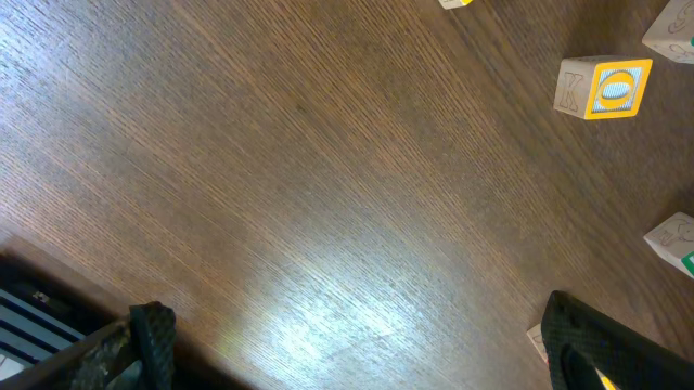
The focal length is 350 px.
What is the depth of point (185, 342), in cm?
29.3
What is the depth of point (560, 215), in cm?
25.7
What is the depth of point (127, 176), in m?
0.23
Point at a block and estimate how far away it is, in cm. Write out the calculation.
Position in the image: (601, 82)
Edges: (599, 118), (605, 56)
Span in pixels = sqrt((605 - 599)^2 + (118 - 56)^2) = 62 px
Real span ≈ 3.3 cm
Depth = focal length * real span / span in pixels = 350 * 3.3 / 62 = 18.6 cm
